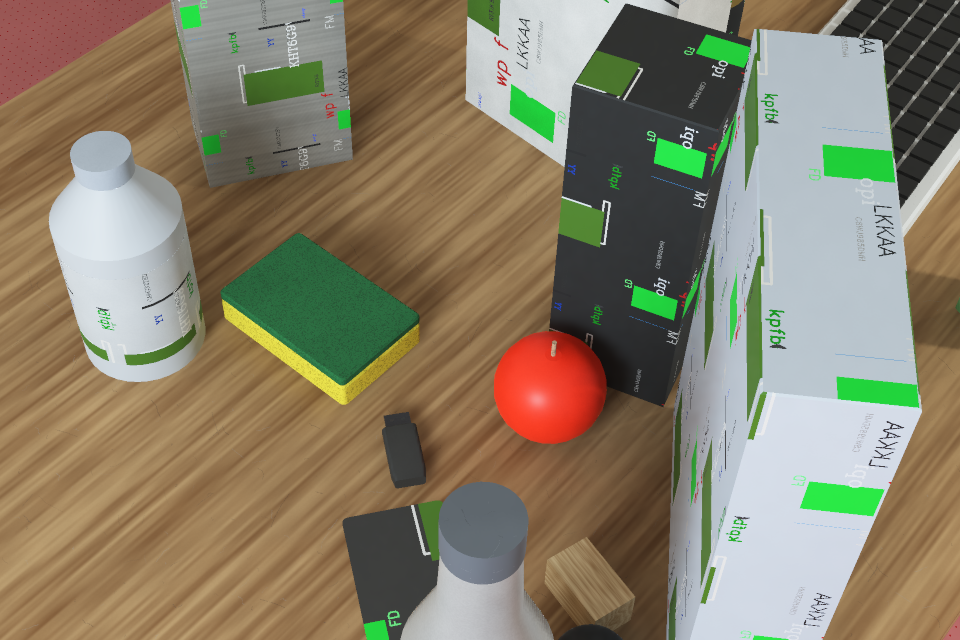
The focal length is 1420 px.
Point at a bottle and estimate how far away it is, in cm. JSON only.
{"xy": [127, 262], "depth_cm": 72.6}
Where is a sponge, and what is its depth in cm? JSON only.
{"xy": [321, 317], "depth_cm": 80.1}
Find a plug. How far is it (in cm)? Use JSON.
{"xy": [403, 451], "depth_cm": 76.3}
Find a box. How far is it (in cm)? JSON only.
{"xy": [643, 192], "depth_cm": 68.5}
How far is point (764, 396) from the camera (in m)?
0.471
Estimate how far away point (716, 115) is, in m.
0.645
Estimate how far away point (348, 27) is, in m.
1.006
